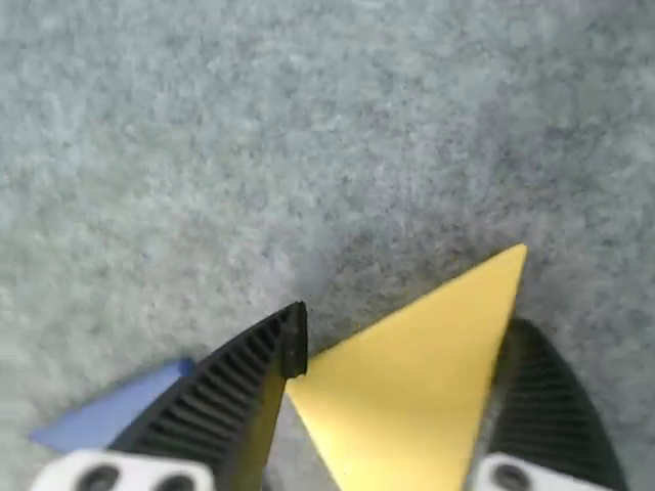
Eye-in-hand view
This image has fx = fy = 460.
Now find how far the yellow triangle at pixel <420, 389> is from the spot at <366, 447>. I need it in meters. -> roughly 0.019 meters
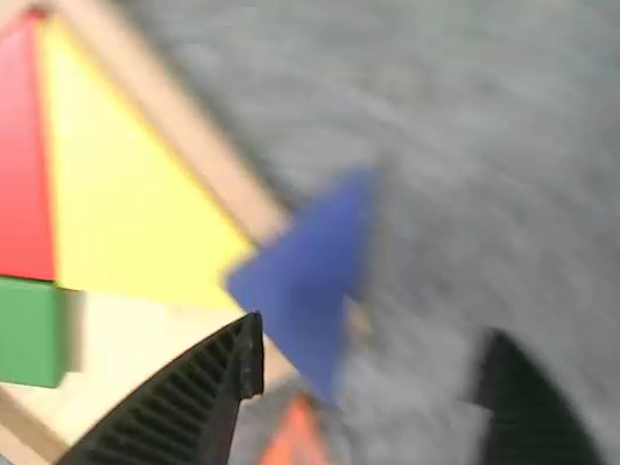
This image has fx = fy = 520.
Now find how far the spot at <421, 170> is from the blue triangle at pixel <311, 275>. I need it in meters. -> roughly 0.041 meters
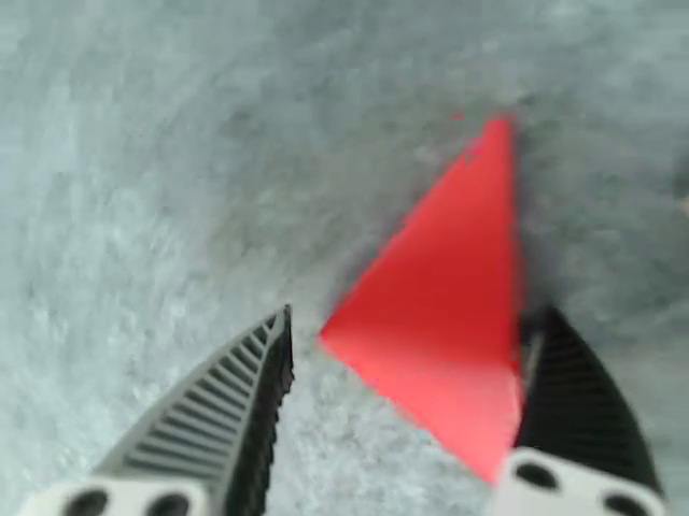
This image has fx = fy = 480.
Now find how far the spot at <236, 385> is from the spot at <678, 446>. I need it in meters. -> roughly 0.103 meters
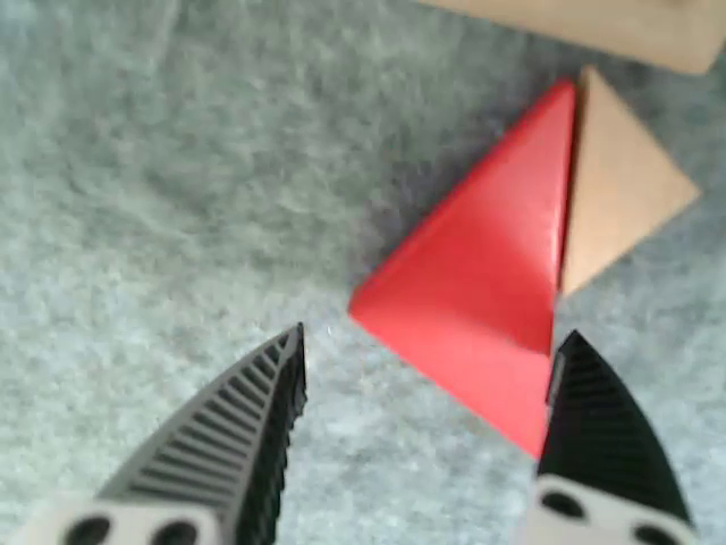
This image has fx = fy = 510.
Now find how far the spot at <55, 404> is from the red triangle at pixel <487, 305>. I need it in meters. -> roughly 0.139 meters
